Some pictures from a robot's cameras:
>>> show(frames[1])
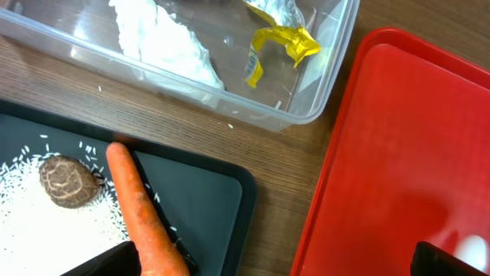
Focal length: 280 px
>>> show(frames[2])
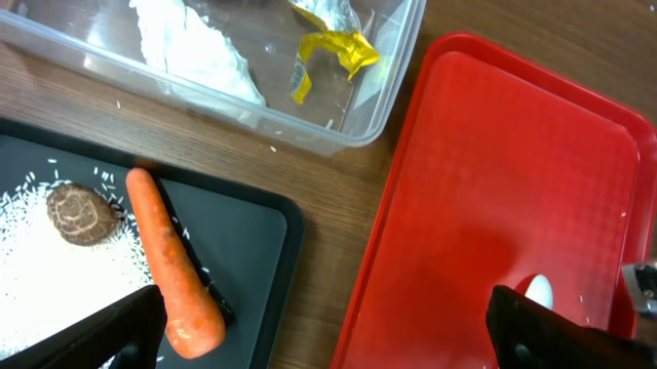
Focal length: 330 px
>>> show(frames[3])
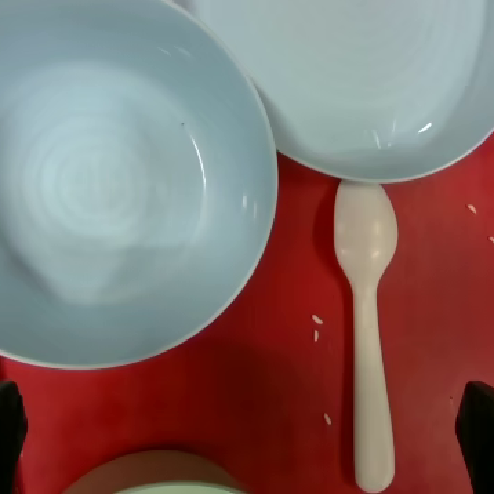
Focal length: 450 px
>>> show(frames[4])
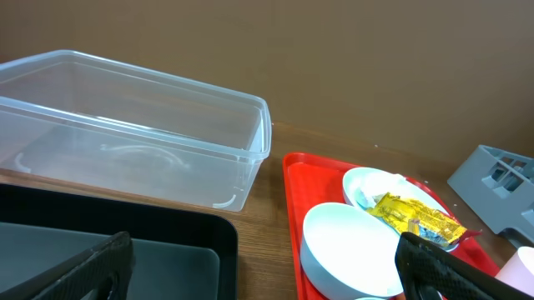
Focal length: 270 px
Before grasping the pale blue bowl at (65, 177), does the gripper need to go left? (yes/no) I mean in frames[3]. yes
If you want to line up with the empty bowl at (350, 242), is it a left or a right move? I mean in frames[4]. right
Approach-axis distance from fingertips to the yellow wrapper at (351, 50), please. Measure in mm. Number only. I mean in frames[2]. 233
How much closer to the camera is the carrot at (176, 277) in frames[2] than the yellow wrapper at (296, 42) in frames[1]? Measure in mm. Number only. 42
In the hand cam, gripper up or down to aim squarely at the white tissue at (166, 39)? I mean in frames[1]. up
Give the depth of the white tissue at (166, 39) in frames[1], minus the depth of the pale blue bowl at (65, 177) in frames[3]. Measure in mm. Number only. 66
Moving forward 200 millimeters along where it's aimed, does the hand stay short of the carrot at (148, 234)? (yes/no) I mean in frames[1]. no
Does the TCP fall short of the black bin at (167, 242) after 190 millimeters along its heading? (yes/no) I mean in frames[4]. no
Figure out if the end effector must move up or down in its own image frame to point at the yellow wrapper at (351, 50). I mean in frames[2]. up
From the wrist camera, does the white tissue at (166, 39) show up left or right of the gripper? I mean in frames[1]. left
